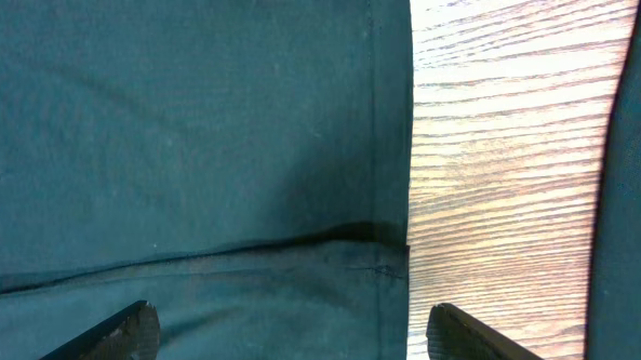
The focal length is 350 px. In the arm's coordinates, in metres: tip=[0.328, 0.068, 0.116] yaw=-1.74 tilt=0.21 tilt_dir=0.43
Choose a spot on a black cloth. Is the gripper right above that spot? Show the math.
Black cloth: at (181, 130)
Spot straight below the gripper: (317, 198)
Gap right in the picture ≈ -0.085 m
Gap up in the picture ≈ 0.040 m
Picture right, in the arm's axes = (cos(yaw), sin(yaw)) = (cos(-1.74), sin(-1.74)) = (-0.168, -0.986)
Picture up, in the arm's axes = (-sin(yaw), cos(yaw)) = (0.986, -0.168)
Move = gap right × picture right + gap up × picture up = -0.085 × (-0.168, -0.986) + 0.040 × (0.986, -0.168) = (0.054, 0.077) m
Target = tip + move = (0.328, 0.068) + (0.054, 0.077) = (0.382, 0.145) m
Distance to move = √(0.054² + 0.077²) = 0.094 m
Lined up (within 0.02 m)? 0.094 ≥ 0.02, so no
